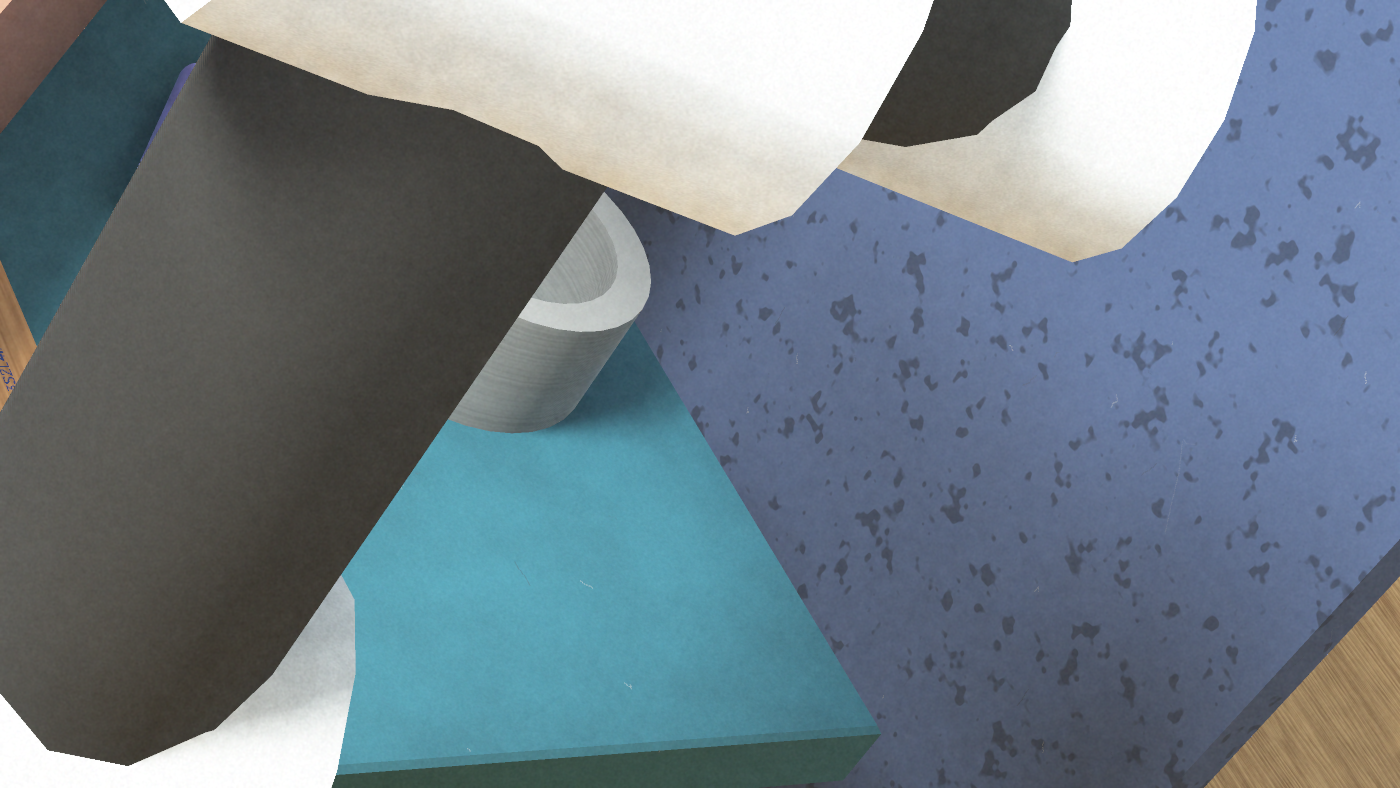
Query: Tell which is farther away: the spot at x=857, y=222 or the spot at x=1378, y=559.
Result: the spot at x=857, y=222
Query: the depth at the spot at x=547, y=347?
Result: around 1.023 m
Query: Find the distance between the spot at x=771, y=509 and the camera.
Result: around 1.323 m
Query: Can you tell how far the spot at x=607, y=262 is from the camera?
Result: around 1.071 m
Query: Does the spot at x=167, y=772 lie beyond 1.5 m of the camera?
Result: no
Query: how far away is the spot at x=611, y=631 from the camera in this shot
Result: around 1.002 m
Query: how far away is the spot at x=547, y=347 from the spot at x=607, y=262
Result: around 0.059 m
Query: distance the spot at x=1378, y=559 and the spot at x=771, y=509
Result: around 0.308 m
